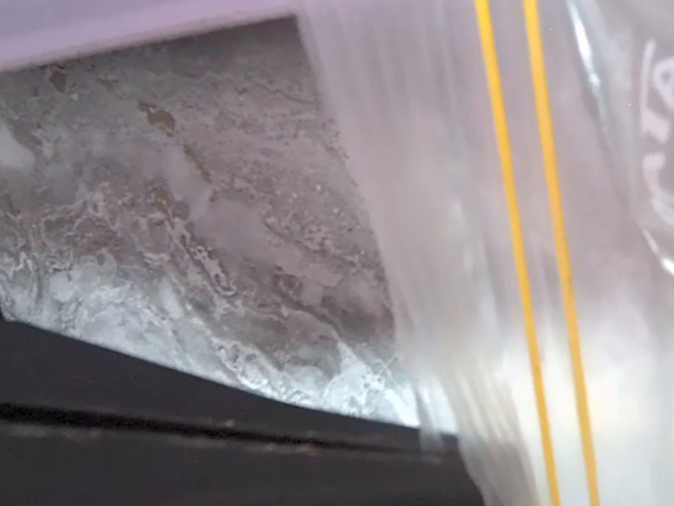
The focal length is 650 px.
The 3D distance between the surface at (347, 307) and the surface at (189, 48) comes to 69 millimeters.
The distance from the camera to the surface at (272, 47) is 165 millimeters.
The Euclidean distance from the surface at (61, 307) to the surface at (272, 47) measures 107 millimeters.
